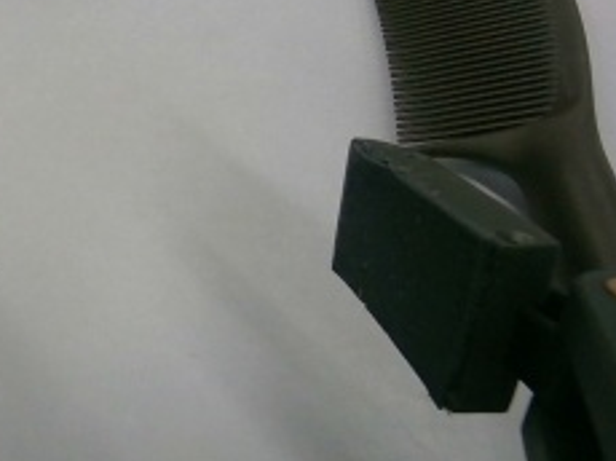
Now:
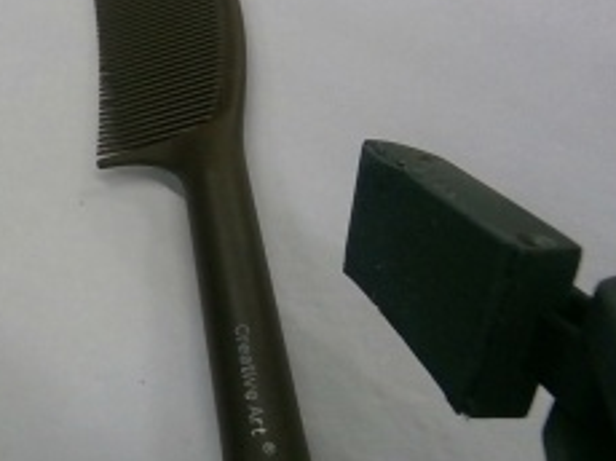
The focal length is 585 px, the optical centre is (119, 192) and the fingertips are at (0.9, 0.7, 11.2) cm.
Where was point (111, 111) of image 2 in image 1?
[411, 93]
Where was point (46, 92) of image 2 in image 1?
[318, 67]
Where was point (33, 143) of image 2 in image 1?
[308, 123]
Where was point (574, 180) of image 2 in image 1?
out of view
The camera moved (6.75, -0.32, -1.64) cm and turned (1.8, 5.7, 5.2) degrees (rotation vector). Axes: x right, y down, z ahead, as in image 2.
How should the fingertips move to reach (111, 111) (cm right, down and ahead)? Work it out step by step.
In image 1: (411, 93)
Lens distortion: small
Without the rotation = (411, 93) rotated by (-1.8, -5.7, -5.2) degrees = (332, 93)
Disparity in x = 332 - 111 = 221 px
Pixels from centre = 332 - 119 = 213 px
Depth = (focal length * move right - pixels from centre * move ahead) / disparity = (585 * 6.75 - 213 * (-1.64)) / 221 = (3948.75 - (-349.32)) / 221 = 4298.07 / 221 = 19.4 cm
Right of the camera = (x - centre x) * depth / focal length = (111 - 119) * 19.4 / 585 = -0.3 cm
Down from the camera = (y - centre y) * depth / focal length = (111 - 192) * 19.4 / 585 = -2.7 cm
From the fingertips = (right, down, depth) - fingertips = (-0.3, -2.7, 19.4) - (0.9, 0.7, 11.2) = (-1.2, -3.4, 8.2) cm
Between the fingers? no
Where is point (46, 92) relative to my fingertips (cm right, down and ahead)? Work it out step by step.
In image 1: (318, 67)
Lens distortion: small
Without the rotation = (318, 67) rotated by (-1.8, -5.7, -5.2) degrees = (243, 75)
Disparity in x = 243 - 46 = 197 px
Pixels from centre = 243 - 119 = 124 px
Depth = (focal length * move right - pixels from centre * move ahead) / disparity = (585 * 6.75 - 124 * (-1.64)) / 197 = (3948.75 - (-203.36)) / 197 = 4152.11 / 197 = 21.1 cm
Right of the camera = (x - centre x) * depth / focal length = (46 - 119) * 21.1 / 585 = -2.6 cm
Down from the camera = (y - centre y) * depth / focal length = (92 - 192) * 21.1 / 585 = -3.6 cm
From the fingertips = (right, down, depth) - fingertips = (-2.6, -3.6, 21.1) - (0.9, 0.7, 11.2) = (-3.5, -4.3, 9.9) cm
Between the fingers? no
